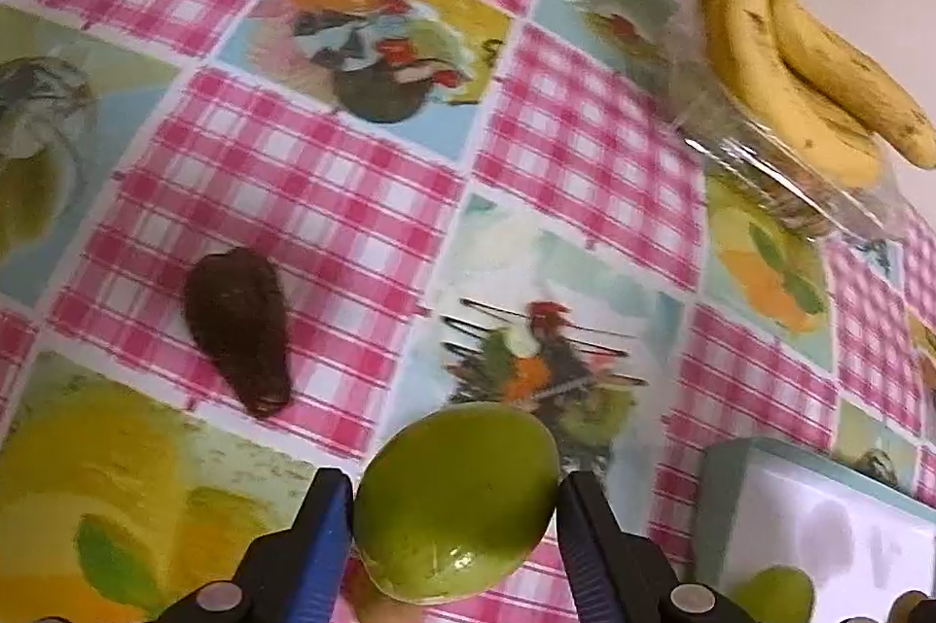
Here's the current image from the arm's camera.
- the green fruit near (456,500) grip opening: 4.3 centimetres.
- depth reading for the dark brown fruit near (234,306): 17.2 centimetres.
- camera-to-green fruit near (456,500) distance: 10.7 centimetres.
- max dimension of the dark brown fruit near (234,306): 5.3 centimetres.
